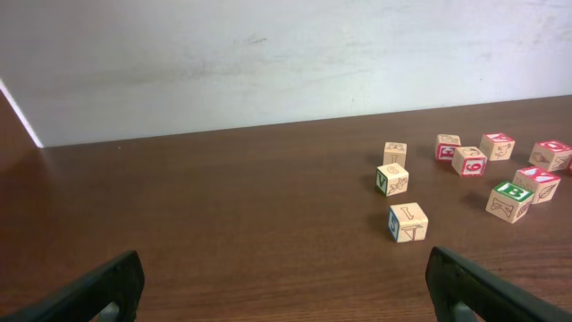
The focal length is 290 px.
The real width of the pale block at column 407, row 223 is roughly 4cm.
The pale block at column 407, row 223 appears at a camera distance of 31cm.
